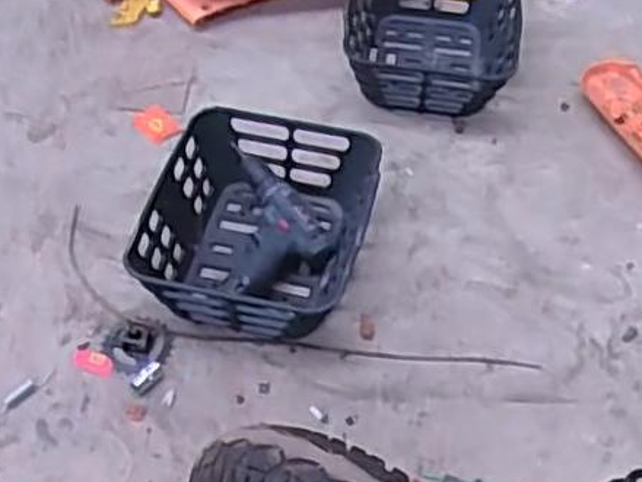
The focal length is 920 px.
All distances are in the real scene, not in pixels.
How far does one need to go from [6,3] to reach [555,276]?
1151 mm

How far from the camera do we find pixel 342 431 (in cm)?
111.1

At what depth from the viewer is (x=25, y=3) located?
1748 mm

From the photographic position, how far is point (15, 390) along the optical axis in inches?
45.10

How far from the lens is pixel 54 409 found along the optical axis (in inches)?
44.31

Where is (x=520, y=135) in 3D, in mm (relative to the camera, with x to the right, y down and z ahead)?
(329, -175, 1514)

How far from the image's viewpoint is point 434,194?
141.3cm

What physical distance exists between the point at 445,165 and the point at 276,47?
413mm

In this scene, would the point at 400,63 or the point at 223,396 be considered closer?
the point at 223,396

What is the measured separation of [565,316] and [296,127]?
47.1cm

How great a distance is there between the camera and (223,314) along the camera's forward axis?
1.203 metres

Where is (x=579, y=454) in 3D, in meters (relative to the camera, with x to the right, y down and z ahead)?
(0.313, 0.258, 1.106)

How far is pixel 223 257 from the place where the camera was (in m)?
1.330

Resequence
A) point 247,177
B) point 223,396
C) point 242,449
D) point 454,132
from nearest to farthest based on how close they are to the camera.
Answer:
point 242,449 → point 223,396 → point 247,177 → point 454,132

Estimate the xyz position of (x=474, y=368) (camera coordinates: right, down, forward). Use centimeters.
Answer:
(19.9, 16.5, 118.4)

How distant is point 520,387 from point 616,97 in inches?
25.46

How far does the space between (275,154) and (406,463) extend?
513 mm

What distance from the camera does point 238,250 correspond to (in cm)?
130.5

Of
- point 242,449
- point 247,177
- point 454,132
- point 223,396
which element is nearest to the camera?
point 242,449

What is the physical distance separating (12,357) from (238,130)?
44.7 centimetres

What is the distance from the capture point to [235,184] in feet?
4.496

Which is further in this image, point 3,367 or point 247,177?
point 247,177
